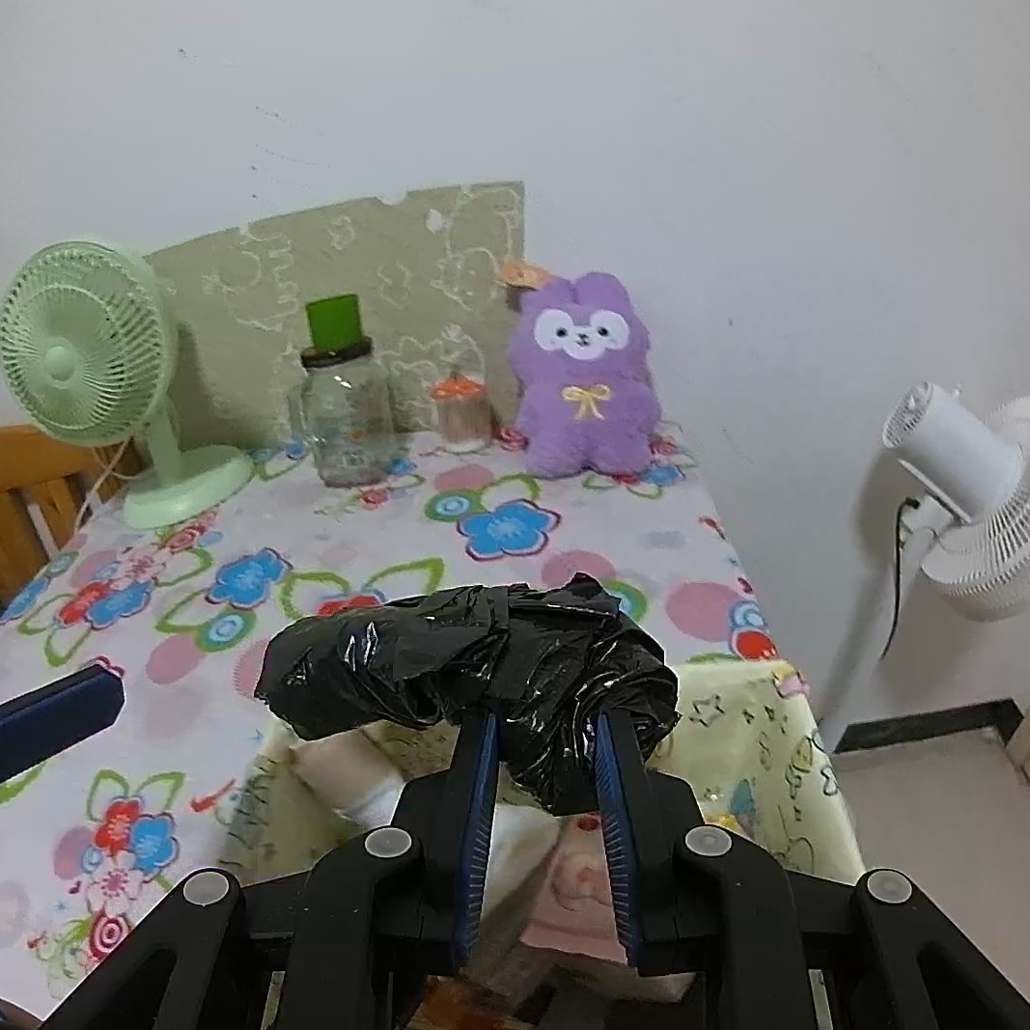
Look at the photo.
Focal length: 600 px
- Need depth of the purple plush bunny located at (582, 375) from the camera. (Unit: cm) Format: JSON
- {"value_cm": 52.2}
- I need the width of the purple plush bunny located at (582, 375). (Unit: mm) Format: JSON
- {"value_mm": 134}
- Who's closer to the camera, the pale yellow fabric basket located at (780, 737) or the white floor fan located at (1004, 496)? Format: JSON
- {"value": "pale yellow fabric basket"}
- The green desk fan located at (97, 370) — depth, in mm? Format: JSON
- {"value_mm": 396}
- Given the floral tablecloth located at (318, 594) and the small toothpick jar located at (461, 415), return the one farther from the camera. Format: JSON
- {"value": "small toothpick jar"}
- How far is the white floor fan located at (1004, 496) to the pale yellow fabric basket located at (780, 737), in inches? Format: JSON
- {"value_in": 20.5}
